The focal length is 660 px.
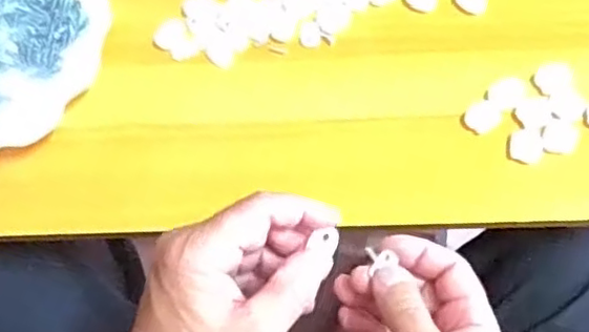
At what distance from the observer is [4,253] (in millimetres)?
491

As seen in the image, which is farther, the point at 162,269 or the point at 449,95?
the point at 449,95

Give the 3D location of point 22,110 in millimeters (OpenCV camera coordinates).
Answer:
(-183, -37, 472)

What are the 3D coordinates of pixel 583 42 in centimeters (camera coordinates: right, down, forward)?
(19.6, -8.4, 43.0)

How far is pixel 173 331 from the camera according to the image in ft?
1.03

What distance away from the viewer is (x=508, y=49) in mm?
443

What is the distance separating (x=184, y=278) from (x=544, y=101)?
0.846 feet

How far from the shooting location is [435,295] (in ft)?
1.19

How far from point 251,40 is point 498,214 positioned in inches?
8.21

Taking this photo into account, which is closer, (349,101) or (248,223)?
(248,223)

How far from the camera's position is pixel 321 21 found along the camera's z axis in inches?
18.45

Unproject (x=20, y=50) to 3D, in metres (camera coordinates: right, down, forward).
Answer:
(-0.189, -0.080, 0.488)

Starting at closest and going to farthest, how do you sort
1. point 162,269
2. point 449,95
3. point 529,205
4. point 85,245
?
point 162,269 → point 529,205 → point 449,95 → point 85,245

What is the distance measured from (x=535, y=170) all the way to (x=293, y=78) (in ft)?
0.58

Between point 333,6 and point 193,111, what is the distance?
0.404 ft

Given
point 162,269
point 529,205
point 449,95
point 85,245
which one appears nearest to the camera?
point 162,269

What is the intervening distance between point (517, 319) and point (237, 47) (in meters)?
0.27

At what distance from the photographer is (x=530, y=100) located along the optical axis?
1.381 ft

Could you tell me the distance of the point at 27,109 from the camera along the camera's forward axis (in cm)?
47.2

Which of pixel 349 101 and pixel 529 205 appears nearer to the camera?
pixel 529 205

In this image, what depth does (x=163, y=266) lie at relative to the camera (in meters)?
0.32

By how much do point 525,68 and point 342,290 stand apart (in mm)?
199

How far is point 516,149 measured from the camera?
412 millimetres
